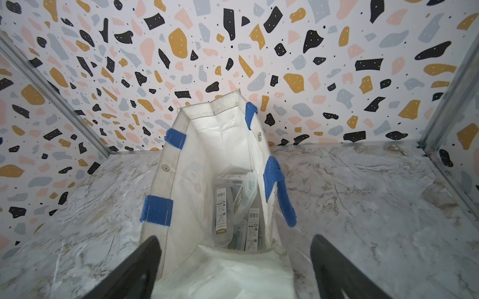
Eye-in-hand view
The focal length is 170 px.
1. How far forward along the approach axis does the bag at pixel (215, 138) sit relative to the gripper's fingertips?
306 mm
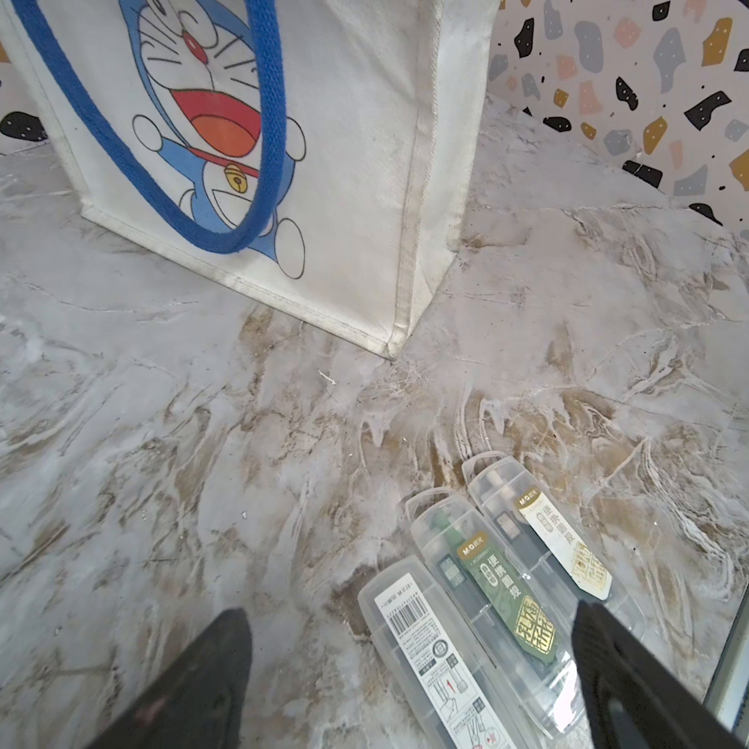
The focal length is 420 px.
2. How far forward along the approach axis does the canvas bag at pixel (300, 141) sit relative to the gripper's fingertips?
214 mm
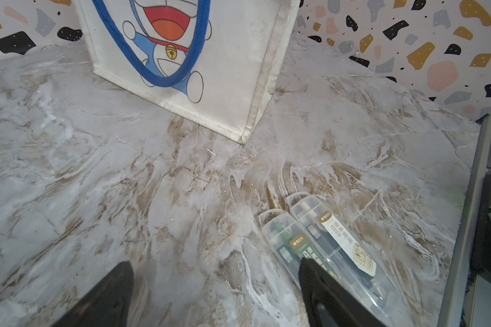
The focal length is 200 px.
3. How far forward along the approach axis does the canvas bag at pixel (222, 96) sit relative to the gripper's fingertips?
224 mm
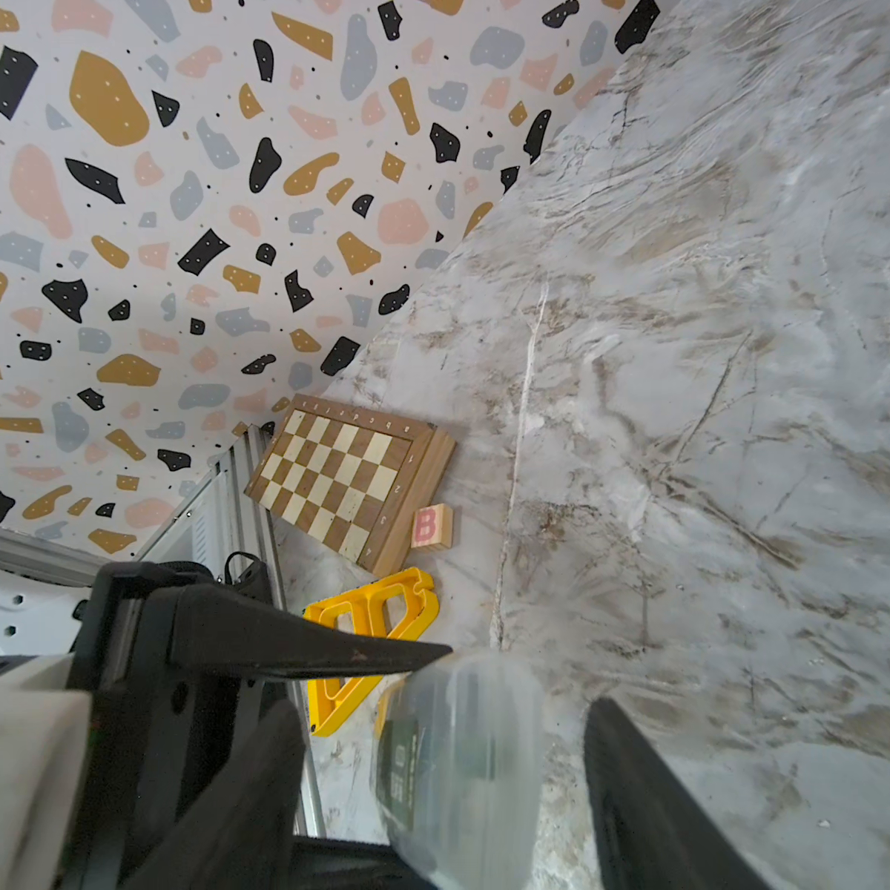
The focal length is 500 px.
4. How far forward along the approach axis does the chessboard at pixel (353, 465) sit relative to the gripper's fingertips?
329 mm
